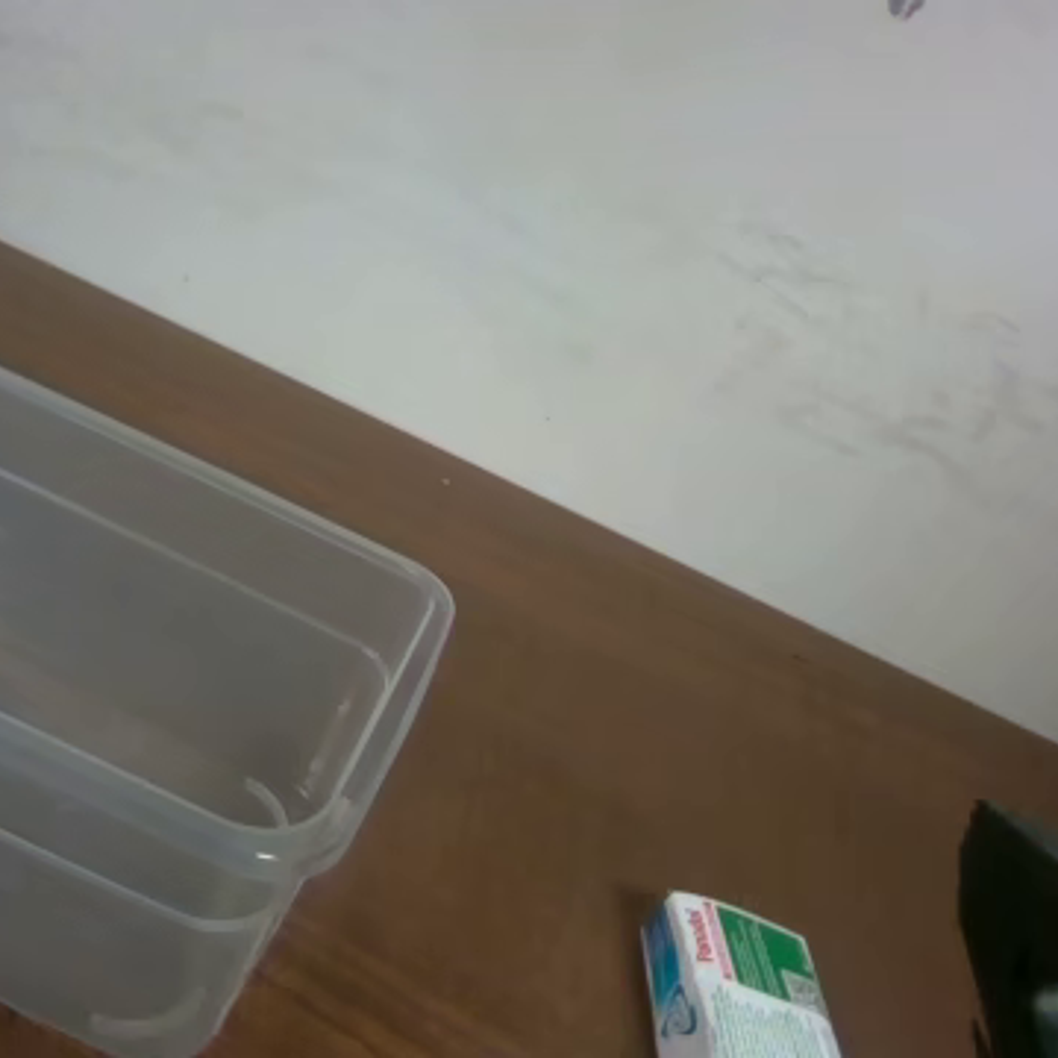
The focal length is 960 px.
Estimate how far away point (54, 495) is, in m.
0.314
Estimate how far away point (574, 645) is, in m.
0.495
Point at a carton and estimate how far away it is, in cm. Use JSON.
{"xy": [742, 985], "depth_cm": 29.3}
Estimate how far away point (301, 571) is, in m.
0.299
